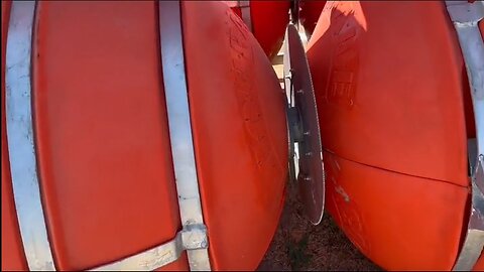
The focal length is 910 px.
What is the length of the metal saw blade disc at its widest or tallest, whichever is longer?
0.58 meters

Depth estimate for the metal saw blade disc, please.
2.60 meters

